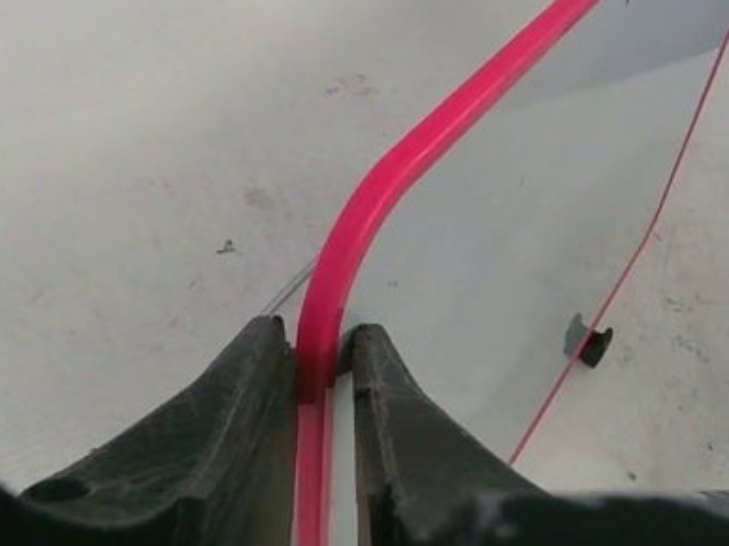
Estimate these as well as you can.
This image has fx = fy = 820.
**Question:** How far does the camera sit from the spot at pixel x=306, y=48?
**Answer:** 52.6 centimetres

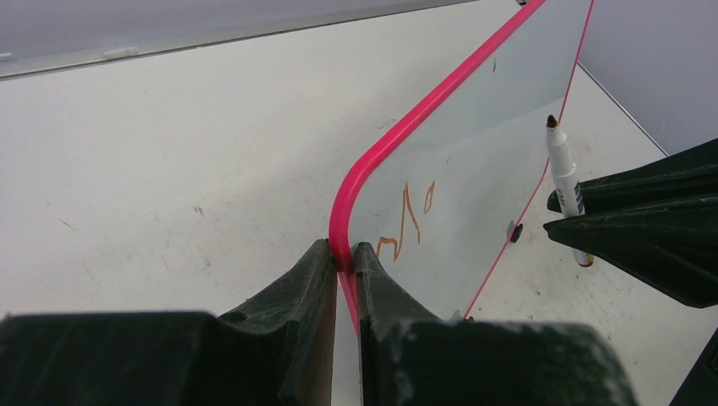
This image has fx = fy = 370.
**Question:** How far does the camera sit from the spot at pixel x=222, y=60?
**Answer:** 49.7 centimetres

